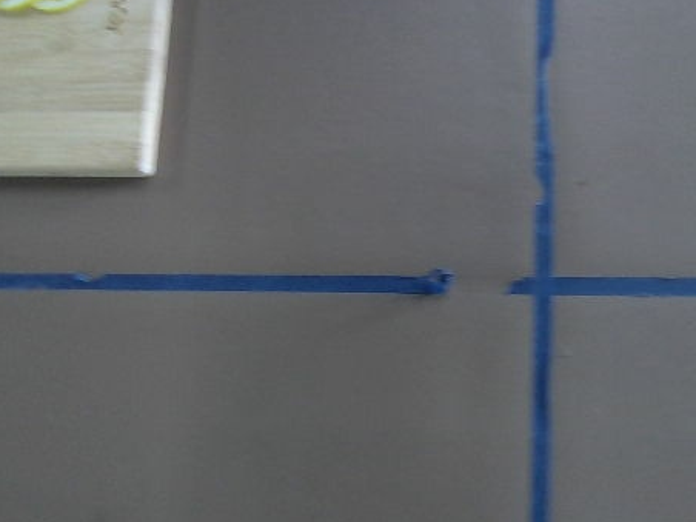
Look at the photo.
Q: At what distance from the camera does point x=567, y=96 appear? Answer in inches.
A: approximately 15.6 inches
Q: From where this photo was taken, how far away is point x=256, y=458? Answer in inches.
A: approximately 16.0 inches
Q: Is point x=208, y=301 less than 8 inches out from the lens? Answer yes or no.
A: no
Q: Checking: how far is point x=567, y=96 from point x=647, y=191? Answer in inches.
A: approximately 2.7 inches
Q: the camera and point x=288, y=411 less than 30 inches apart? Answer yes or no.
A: yes
